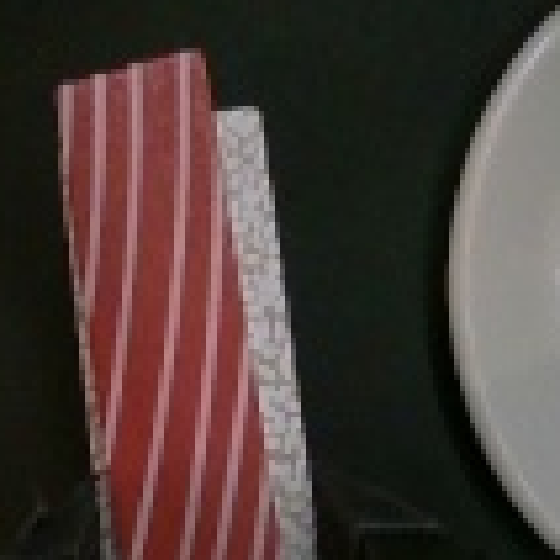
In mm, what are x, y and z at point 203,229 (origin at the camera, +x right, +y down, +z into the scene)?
(-13, -6, 139)

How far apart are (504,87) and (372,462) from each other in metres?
0.064

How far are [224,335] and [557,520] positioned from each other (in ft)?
0.260

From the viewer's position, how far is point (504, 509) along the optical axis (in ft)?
0.588

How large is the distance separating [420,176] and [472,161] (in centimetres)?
1.1

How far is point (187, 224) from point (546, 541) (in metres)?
0.090

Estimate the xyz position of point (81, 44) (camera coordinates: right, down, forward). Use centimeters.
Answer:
(-4.5, -4.0, 18.9)

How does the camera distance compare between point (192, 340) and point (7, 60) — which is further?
point (7, 60)

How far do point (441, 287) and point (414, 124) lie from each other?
0.027m

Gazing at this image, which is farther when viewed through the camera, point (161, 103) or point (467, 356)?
point (467, 356)

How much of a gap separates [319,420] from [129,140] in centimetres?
6.6

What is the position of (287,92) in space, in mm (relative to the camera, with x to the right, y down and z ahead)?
(1, -30, 190)

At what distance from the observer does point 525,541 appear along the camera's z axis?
17.8cm

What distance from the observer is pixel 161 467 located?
132 mm

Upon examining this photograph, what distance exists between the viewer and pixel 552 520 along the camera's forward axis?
172 millimetres

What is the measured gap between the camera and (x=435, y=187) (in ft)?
0.617

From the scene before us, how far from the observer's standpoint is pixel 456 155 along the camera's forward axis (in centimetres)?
18.9

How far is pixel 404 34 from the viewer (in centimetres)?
19.2

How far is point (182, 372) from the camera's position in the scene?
0.135 meters

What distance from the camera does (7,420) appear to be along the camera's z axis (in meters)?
0.177
